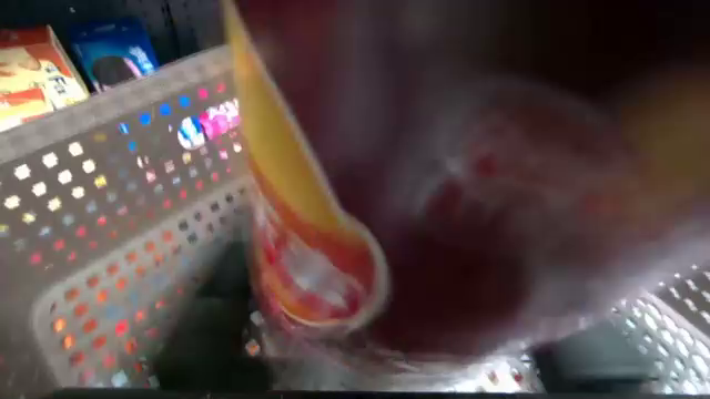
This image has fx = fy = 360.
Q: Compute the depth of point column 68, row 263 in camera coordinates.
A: About 19 cm.
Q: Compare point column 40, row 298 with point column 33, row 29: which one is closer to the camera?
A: Point column 40, row 298.
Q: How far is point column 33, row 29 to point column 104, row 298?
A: Best guess: 47 cm.
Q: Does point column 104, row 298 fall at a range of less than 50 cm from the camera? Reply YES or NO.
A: YES
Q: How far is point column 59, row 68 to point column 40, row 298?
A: Just about 40 cm.
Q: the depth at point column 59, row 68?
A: Its depth is about 45 cm.
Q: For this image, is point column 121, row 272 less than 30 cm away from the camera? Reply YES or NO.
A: YES
